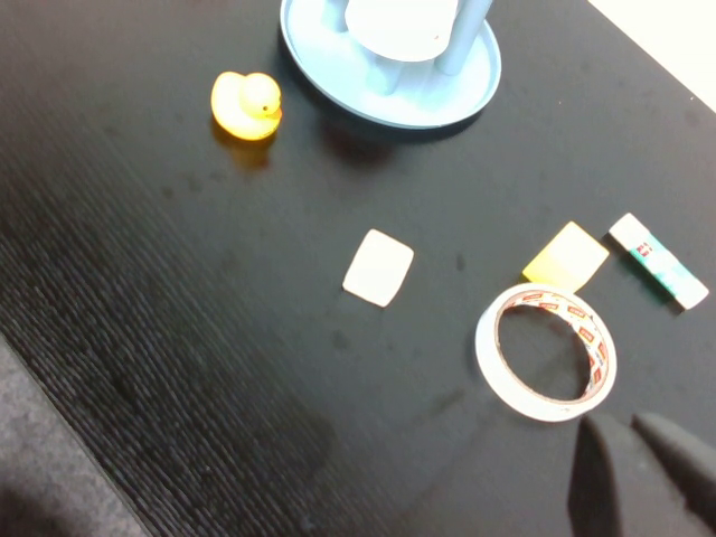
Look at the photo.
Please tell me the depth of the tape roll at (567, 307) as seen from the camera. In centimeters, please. about 49.8 cm
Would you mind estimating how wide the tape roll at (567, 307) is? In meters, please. about 0.096 m
